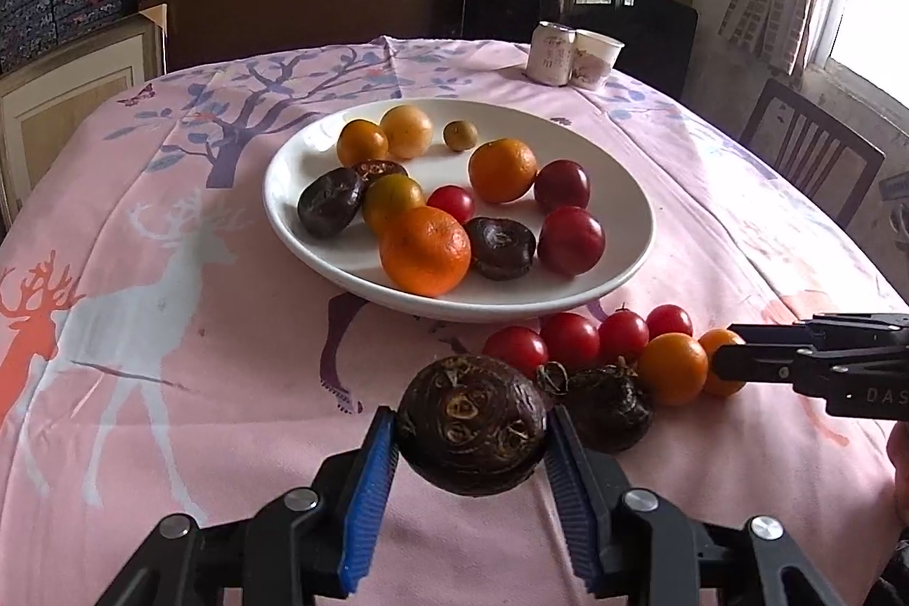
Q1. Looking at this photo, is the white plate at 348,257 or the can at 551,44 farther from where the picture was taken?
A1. can

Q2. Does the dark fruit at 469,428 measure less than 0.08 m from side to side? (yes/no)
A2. Yes.

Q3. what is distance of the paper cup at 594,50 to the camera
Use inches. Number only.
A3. 20.5

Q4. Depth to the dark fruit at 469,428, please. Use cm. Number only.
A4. 10.7

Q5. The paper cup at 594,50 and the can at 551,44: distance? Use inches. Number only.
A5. 2.6

